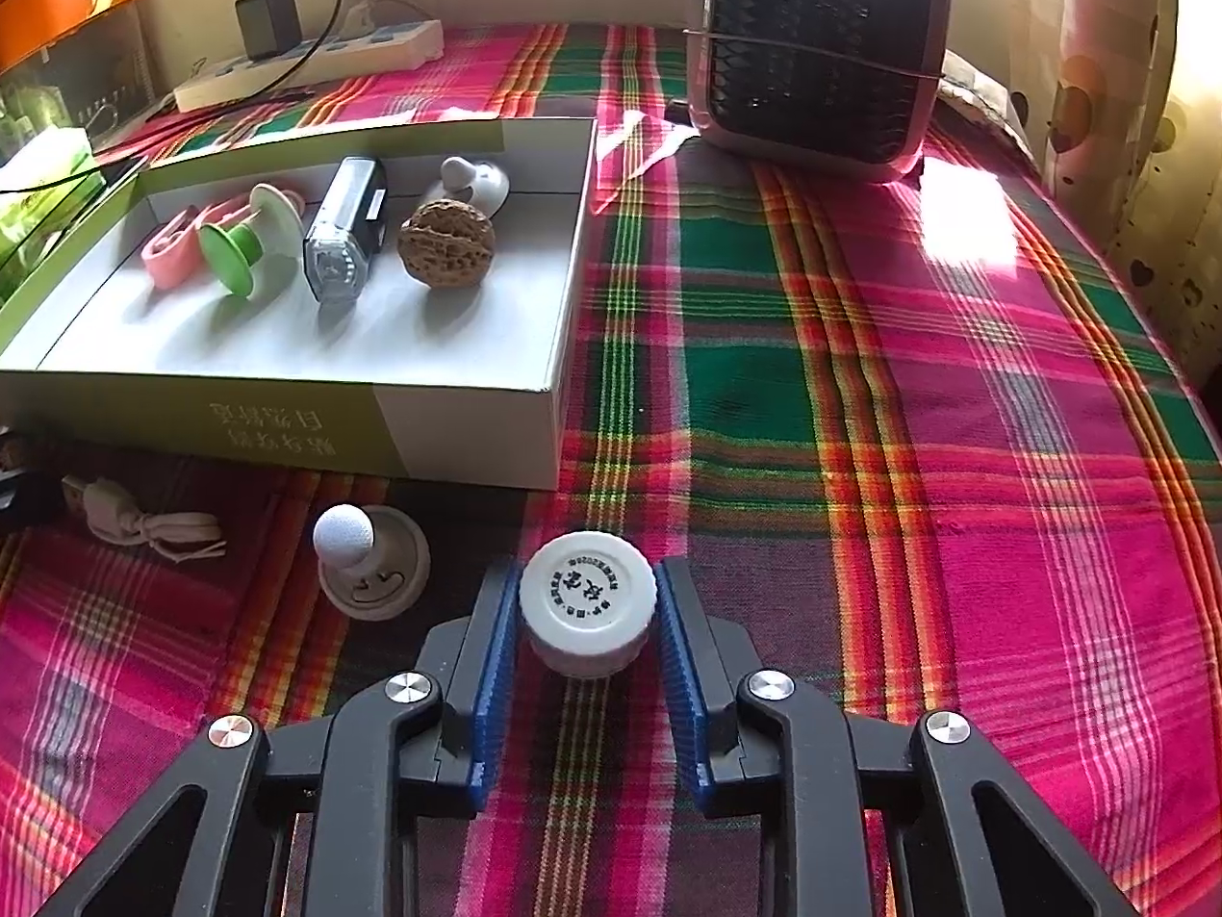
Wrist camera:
Panning which way, right or left, would be sensible if you want the white knobbed disc centred in the shot?
left
If a sonar at the camera pinged, whose echo would come back first, the white knobbed disc or the fan heater?
the white knobbed disc
In top-left-origin pixel coordinates, would checking whether the y of the white knobbed disc is below the y of the fan heater numerically return true?
no
If the wrist camera were rolled a half turn about its viewing axis before the shot, which side of the white knobbed disc would the fan heater appear on, left or right?
left
If the fan heater and the white knobbed disc were lined up directly in front of the lens without changing how far each is from it, which would be at least partly hidden, the white knobbed disc or the fan heater?
the fan heater
Which side should I shove the fan heater from, right or left, so it slides out of the frame across the closer side edge?
left
